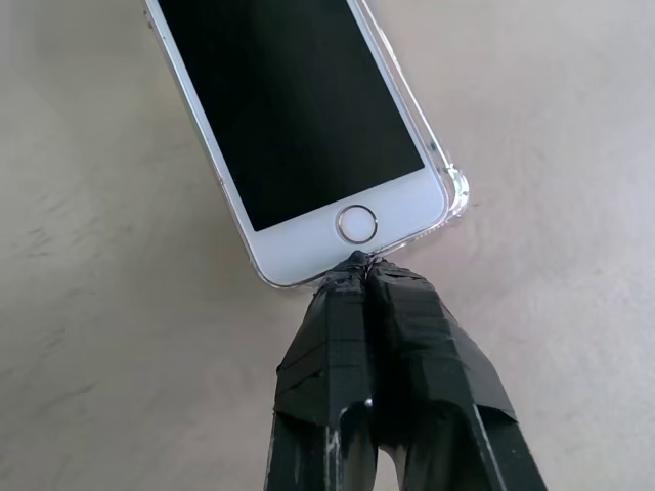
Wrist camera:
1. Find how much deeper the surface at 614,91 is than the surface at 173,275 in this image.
Roughly 3.9 cm farther from the camera.
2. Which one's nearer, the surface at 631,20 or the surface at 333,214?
I'd say the surface at 333,214.
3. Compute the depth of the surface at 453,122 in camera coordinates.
I'd estimate 13.3 cm.
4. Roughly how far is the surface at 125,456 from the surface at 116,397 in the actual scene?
I'd say 1.5 cm.
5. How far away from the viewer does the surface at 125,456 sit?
It's 10.0 cm away.
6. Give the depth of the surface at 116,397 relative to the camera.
10.2 cm or so.
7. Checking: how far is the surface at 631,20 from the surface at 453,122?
I'd say 9.3 cm.
